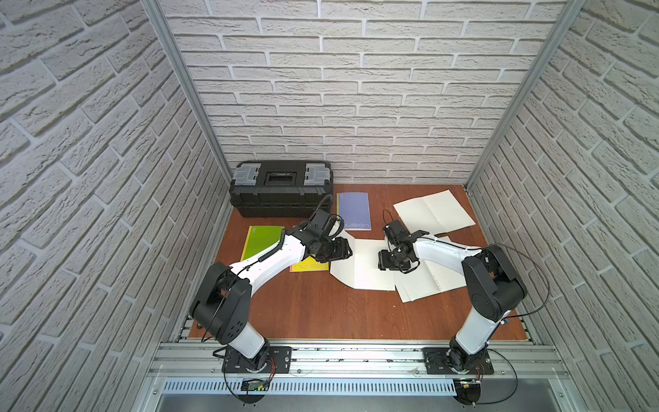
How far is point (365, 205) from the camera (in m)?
1.149
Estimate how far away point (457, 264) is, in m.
0.550
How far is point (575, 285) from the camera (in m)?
0.708
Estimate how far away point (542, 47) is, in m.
0.797
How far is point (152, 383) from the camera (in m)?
0.725
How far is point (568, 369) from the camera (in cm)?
74.1
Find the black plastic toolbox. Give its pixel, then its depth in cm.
(262, 188), 97.2 cm
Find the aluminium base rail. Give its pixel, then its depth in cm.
(324, 369), 74.9 cm
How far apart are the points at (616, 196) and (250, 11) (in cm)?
108.6
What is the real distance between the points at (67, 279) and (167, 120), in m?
0.515
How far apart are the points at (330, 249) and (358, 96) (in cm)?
58.3
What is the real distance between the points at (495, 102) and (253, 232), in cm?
108.3
